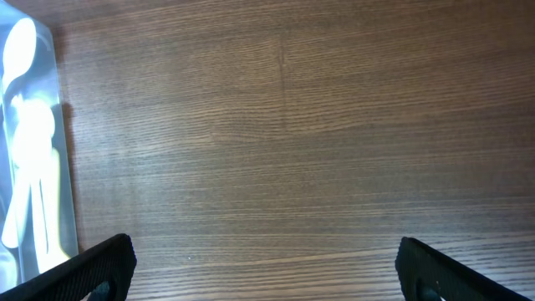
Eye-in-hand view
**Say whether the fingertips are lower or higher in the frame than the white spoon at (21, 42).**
Lower.

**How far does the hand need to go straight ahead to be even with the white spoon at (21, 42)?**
21.9 centimeters.

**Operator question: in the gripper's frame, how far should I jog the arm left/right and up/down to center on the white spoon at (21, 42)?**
24.8 centimeters to the left, then 5.7 centimeters up.

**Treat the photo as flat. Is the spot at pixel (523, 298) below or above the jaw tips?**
Below.

